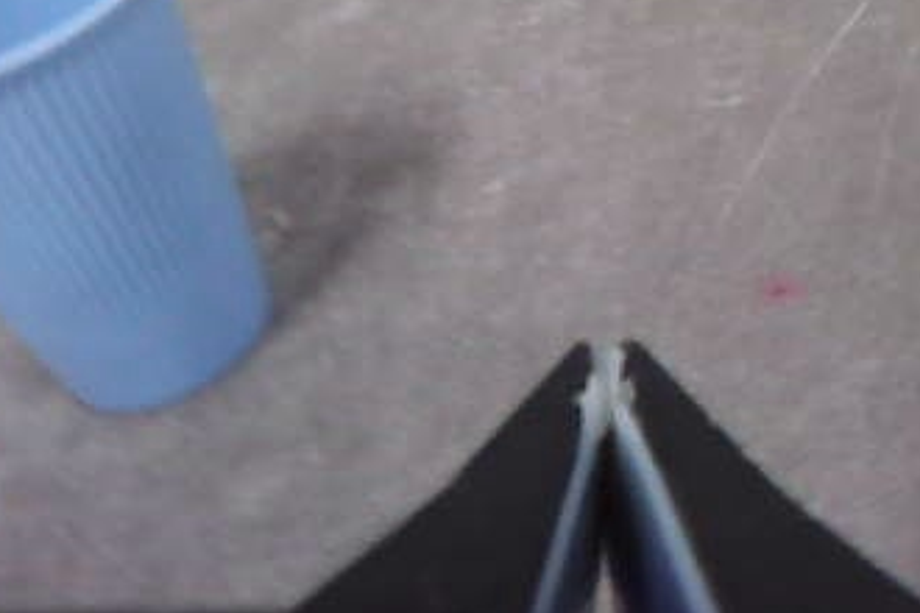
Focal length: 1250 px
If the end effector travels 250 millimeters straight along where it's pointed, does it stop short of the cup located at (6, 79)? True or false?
False.
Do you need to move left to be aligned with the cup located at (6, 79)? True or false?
True.
